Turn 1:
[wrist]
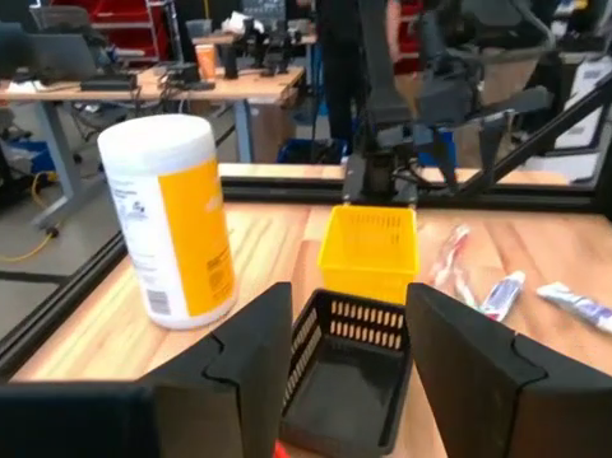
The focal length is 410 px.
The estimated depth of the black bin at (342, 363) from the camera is 0.41 m.
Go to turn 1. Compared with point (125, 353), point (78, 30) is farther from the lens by 1.89 m.
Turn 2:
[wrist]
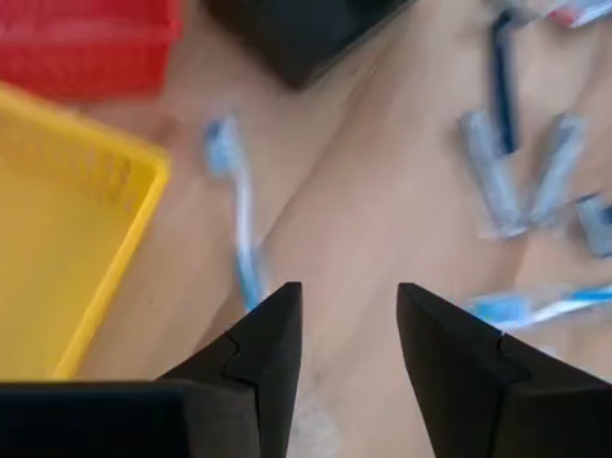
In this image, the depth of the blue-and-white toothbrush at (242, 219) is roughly 0.22 m.
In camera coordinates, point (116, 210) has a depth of 0.20 m.
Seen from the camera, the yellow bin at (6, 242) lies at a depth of 0.19 m.
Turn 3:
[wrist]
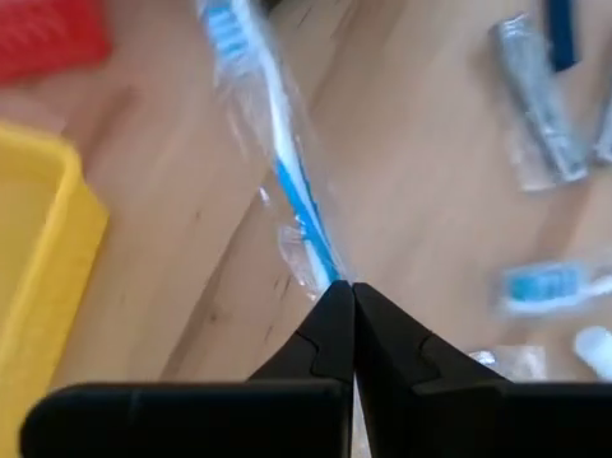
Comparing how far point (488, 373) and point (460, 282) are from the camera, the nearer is point (488, 373).
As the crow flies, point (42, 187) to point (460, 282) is 0.19 m.
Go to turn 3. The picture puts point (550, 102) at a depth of 0.19 m.
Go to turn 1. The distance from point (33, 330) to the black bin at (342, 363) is 0.33 m.
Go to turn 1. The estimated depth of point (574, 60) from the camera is 2.49 m.
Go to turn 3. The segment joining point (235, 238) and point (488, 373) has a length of 0.14 m.
